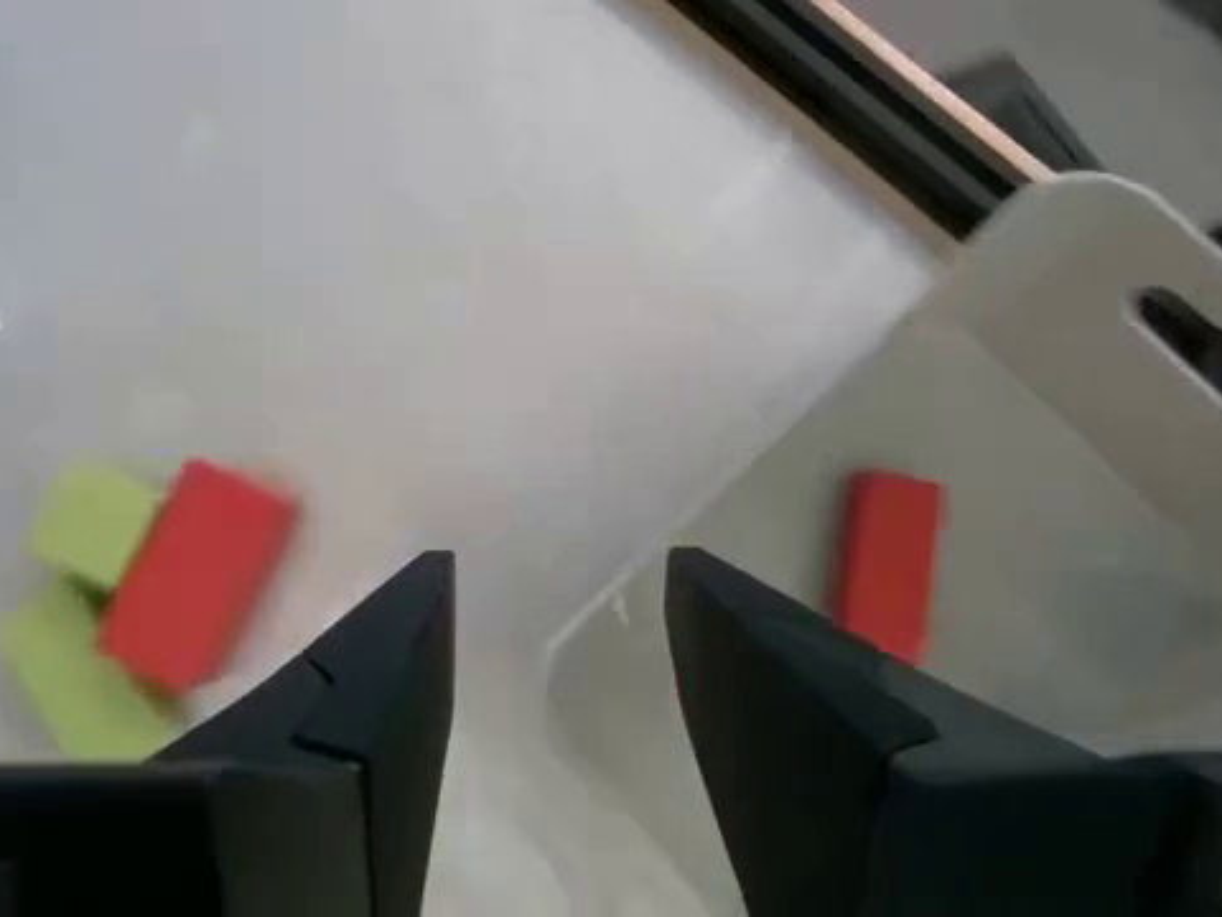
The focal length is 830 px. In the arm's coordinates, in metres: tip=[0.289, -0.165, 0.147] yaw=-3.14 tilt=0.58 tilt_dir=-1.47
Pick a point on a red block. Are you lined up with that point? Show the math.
Red block: pixel (220, 531)
Spot straight below the gripper: (566, 617)
Error right in the image ≈ -0.097 m
Error up in the image ≈ 0.022 m
Image right, in the arm's axes = (cos(yaw), sin(yaw)) = (cos(-3.14), sin(-3.14)) = (-1.000, -0.002)
Image up, in the arm's axes = (-sin(yaw), cos(yaw)) = (0.002, -1.000)
Move = error right × image right + error up × image up = -0.097 × (-1.000, -0.002) + 0.022 × (0.002, -1.000) = (0.097, -0.022) m
Target = tip + move = (0.289, -0.165) + (0.097, -0.022) = (0.386, -0.187) m
Length of the move = √(0.097² + (-0.022)²) = 0.099 m
Lined up (within 0.02 m)? 0.099 ≥ 0.02, so no
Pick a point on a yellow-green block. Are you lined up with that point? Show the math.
Yellow-green block: pixel (108, 722)
Spot straight below the gripper: (566, 617)
Error right in the image ≈ -0.133 m
Error up in the image ≈ -0.032 m
Image right, in the arm's axes = (cos(yaw), sin(yaw)) = (cos(-3.14), sin(-3.14)) = (-1.000, -0.002)
Image up, in the arm's axes = (-sin(yaw), cos(yaw)) = (0.002, -1.000)
Move = error right × image right + error up × image up = -0.133 × (-1.000, -0.002) + (-0.032) × (0.002, -1.000) = (0.133, 0.032) m
Target = tip + move = (0.289, -0.165) + (0.133, 0.032) = (0.422, -0.133) m
Length of the move = √(0.133² + 0.032²) = 0.137 m
Lined up (within 0.02 m)? 0.137 ≥ 0.02, so no
